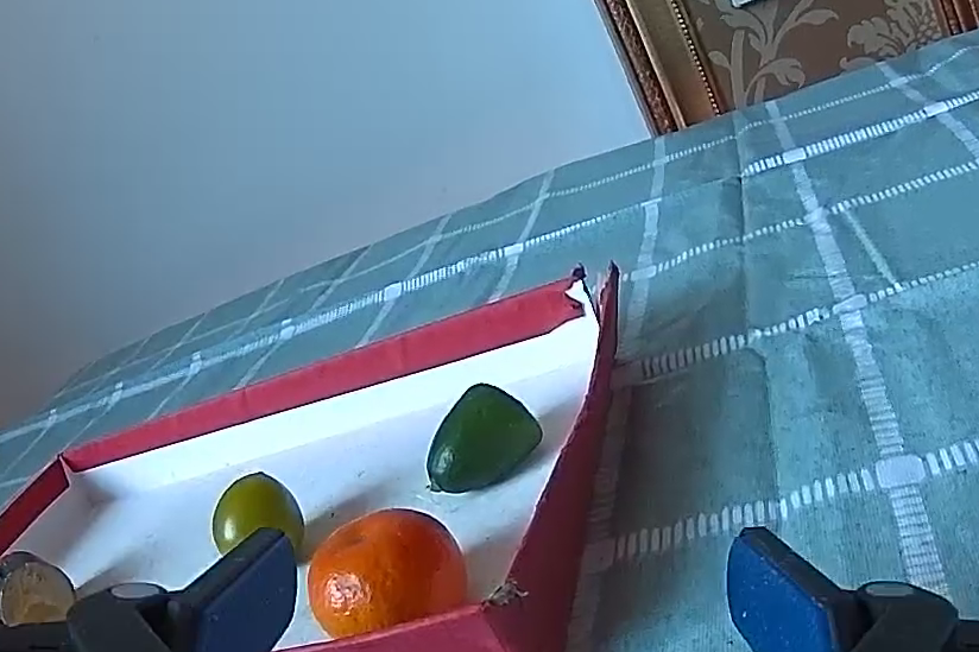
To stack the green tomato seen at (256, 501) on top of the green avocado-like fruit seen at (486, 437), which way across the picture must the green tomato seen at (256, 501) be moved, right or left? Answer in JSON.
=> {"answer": "right"}
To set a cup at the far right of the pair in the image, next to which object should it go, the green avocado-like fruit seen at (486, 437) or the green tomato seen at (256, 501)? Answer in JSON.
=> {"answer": "the green avocado-like fruit"}
